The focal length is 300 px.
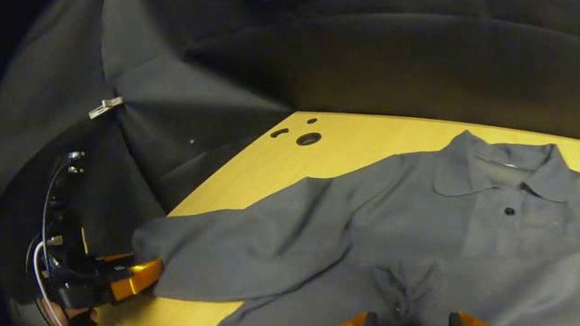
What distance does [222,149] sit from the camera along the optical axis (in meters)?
0.763

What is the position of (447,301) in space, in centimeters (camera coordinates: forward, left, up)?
(20.8, -13.5, -14.5)

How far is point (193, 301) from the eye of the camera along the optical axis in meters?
0.313

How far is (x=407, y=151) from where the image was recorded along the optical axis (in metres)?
0.474

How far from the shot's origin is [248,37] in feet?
1.915

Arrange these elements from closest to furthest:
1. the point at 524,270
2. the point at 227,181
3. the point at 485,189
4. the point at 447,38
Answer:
the point at 524,270 < the point at 485,189 < the point at 447,38 < the point at 227,181

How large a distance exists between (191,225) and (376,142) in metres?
0.365

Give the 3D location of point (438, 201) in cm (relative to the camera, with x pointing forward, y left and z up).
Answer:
(34.4, -19.4, -5.6)

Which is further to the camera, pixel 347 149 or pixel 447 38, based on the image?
pixel 347 149

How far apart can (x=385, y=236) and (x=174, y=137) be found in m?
0.620

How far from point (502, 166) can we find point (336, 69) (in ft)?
1.224

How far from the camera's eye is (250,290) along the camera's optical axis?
0.293 meters

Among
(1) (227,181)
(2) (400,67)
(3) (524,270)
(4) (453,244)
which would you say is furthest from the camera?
(1) (227,181)

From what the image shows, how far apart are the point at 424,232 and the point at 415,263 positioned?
0.055 meters

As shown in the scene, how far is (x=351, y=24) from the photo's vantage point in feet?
1.500

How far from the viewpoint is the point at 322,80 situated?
1.940 feet

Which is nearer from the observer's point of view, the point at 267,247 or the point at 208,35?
the point at 267,247

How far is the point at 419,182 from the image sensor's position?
15.20 inches

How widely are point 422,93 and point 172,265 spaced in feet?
1.759

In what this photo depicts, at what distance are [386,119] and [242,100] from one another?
0.343m

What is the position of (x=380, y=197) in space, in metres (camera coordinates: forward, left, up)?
(0.382, -0.124, -0.054)

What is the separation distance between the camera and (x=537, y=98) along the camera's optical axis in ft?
1.165

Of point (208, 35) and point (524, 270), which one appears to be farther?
point (208, 35)
